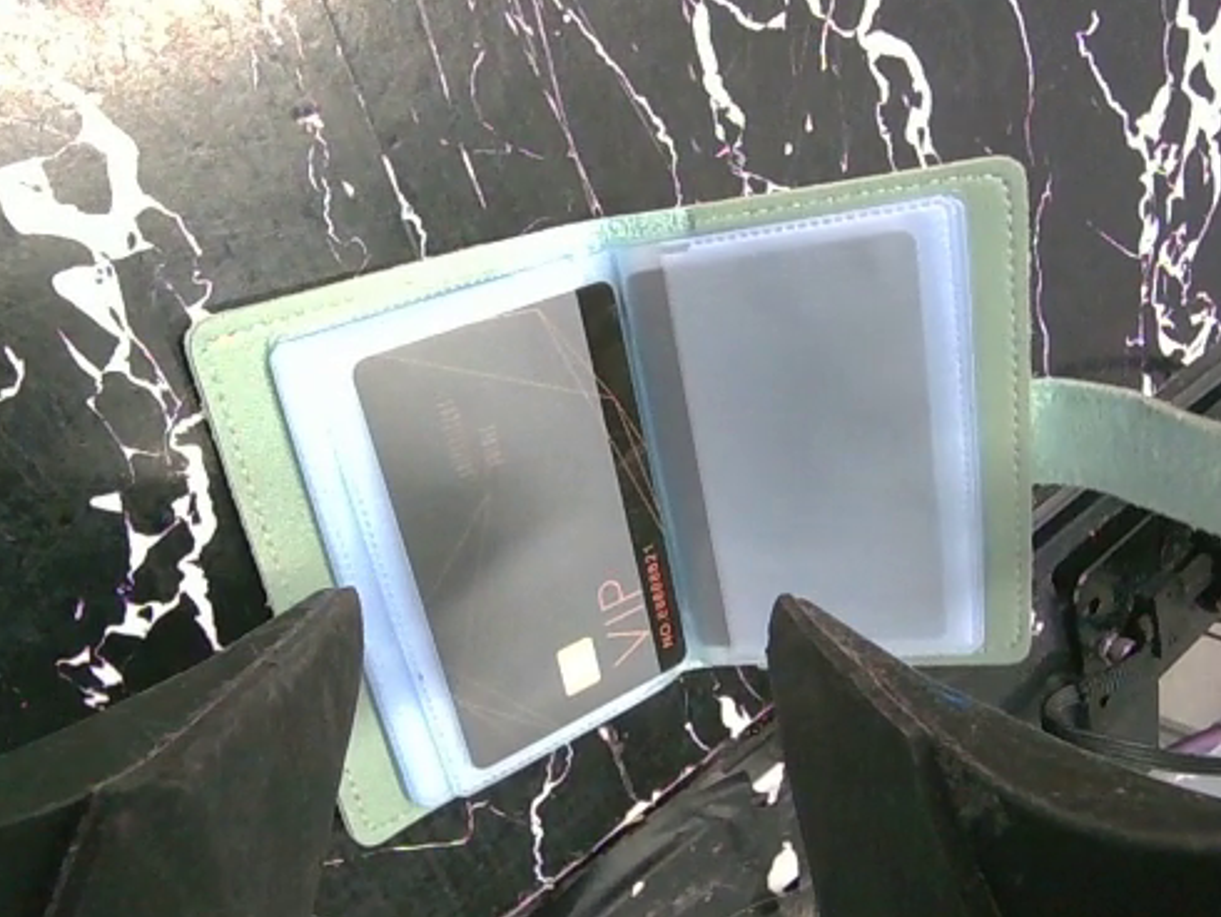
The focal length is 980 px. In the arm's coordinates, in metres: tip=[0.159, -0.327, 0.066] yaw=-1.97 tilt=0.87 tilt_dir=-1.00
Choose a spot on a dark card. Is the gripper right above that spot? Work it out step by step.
Dark card: pixel (494, 494)
Spot straight below the gripper: (443, 563)
Offset right in the image ~ 0.010 m
Offset up in the image ~ 0.012 m
Image right, in the arm's axes = (cos(yaw), sin(yaw)) = (cos(-1.97), sin(-1.97)) = (-0.389, -0.921)
Image up, in the arm's axes = (-sin(yaw), cos(yaw)) = (0.921, -0.389)
Move = offset right * image right + offset up * image up = 0.010 * (-0.389, -0.921) + 0.012 * (0.921, -0.389) = (0.007, -0.014) m
New position = tip + move = (0.159, -0.327) + (0.007, -0.014) = (0.166, -0.341) m
Length of the move = sqrt(0.007**2 + (-0.014)**2) = 0.016 m
Lined up (within 0.02 m)? 0.016 < 0.02, so yes
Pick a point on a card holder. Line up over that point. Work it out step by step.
Card holder: pixel (853, 429)
Spot straight below the gripper: (443, 563)
Offset right in the image ~ 0.071 m
Offset up in the image ~ 0.024 m
Image right, in the arm's axes = (cos(yaw), sin(yaw)) = (cos(-1.97), sin(-1.97)) = (-0.389, -0.921)
Image up, in the arm's axes = (-sin(yaw), cos(yaw)) = (0.921, -0.389)
Move = offset right * image right + offset up * image up = 0.071 * (-0.389, -0.921) + 0.024 * (0.921, -0.389) = (-0.006, -0.075) m
New position = tip + move = (0.159, -0.327) + (-0.006, -0.075) = (0.153, -0.402) m
Length of the move = sqrt((-0.006)**2 + (-0.075)**2) = 0.075 m
Lined up before the move (within 0.02 m)? 0.075 >= 0.02, so no
